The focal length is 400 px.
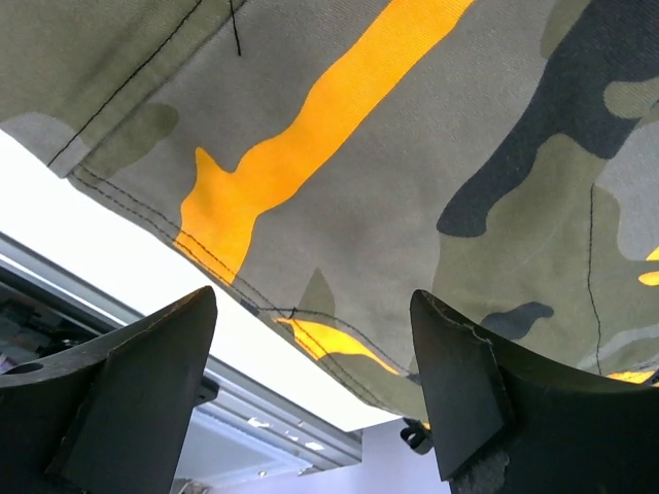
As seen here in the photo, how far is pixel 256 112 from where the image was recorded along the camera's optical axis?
0.142 metres

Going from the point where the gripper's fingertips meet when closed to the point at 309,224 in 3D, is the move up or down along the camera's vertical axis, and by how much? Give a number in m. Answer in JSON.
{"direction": "up", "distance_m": 0.030}

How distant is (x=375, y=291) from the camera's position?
0.218 meters

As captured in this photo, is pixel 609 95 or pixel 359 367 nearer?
pixel 609 95

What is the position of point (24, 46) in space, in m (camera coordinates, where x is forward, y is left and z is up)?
(0.129, 0.098, 0.066)

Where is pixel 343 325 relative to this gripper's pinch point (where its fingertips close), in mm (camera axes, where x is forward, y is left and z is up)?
(86, -14, -26)

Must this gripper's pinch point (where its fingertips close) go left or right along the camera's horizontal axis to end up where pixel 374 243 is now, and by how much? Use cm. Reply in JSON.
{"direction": "right", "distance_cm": 2.8}

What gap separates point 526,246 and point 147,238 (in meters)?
0.198

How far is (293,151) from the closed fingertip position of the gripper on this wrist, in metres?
0.058

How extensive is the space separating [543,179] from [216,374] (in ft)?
0.906

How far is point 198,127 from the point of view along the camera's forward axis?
149 millimetres

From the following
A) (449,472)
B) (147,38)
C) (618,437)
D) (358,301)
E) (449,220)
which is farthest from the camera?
(358,301)

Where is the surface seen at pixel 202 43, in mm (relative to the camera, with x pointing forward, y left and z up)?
(127, 41, 67)

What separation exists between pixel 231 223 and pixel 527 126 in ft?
0.431

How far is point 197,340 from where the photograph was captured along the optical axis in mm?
128

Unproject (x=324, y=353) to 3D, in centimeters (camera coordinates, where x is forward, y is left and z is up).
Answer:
(25.3, 0.3, -6.3)

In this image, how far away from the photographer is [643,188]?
0.171 meters

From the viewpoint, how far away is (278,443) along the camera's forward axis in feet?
1.399

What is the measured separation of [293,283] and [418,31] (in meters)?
0.133

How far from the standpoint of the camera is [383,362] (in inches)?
9.79

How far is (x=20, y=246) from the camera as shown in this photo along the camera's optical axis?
0.767 feet

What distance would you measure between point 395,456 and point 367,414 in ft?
0.249

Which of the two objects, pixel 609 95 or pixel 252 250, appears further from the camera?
pixel 252 250

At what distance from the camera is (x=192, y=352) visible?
0.403ft

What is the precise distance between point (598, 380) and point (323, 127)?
0.387 feet

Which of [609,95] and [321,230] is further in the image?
[321,230]

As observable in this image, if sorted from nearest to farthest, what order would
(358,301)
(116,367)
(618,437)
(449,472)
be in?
(618,437), (116,367), (449,472), (358,301)
